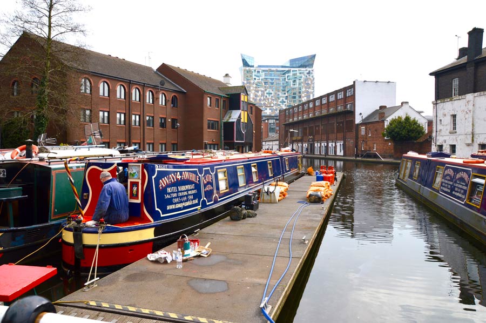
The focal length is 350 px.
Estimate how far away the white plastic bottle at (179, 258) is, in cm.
660.9
